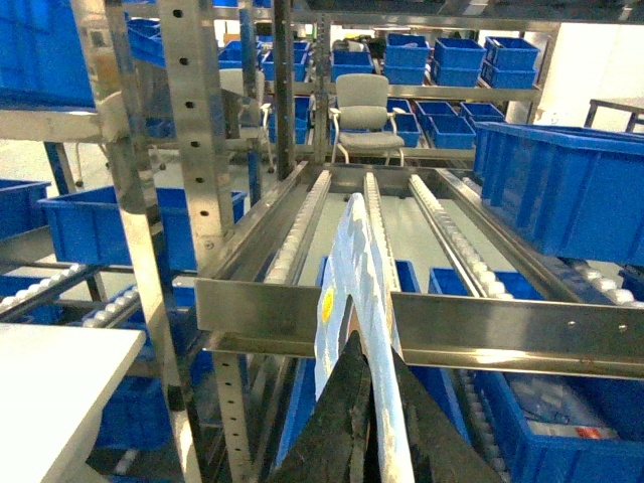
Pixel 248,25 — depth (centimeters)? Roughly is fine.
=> Close to 109 cm.
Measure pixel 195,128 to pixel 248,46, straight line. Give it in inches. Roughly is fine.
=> Looks like 28 in.
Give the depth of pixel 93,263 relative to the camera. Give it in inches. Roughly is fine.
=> Its depth is about 44 in.
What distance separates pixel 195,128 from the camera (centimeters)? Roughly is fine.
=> Depth: 50 cm.
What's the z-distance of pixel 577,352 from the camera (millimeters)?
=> About 504 mm from the camera.
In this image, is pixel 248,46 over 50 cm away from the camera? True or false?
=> true
